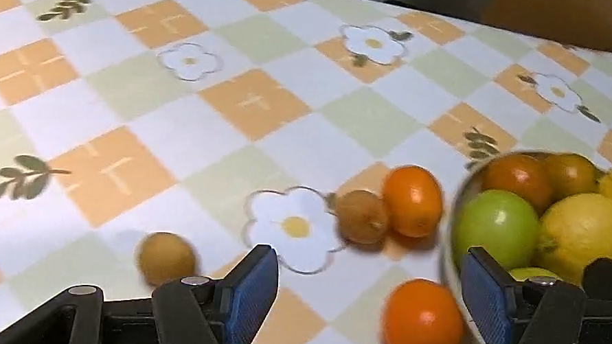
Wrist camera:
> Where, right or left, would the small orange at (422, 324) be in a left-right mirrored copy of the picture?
left
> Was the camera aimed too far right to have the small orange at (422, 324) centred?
no
